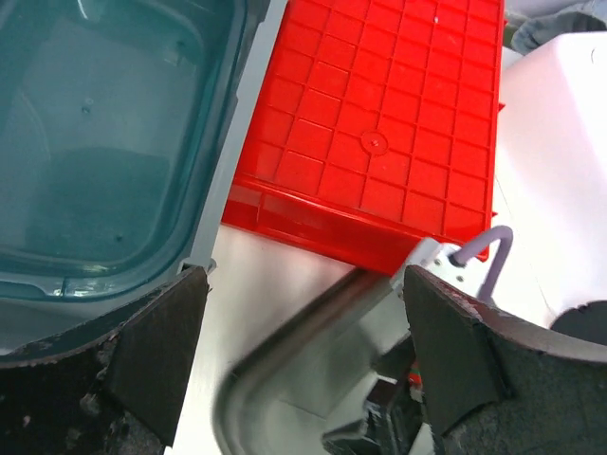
Horizontal alignment with the red crate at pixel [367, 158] requires moving which way, left or right? Return JSON.
=> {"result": "right"}
Given the gripper's current pointing direction, how far ahead of the fingertips is the red crate? In cm, please. Return JSON.
=> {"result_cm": 19}
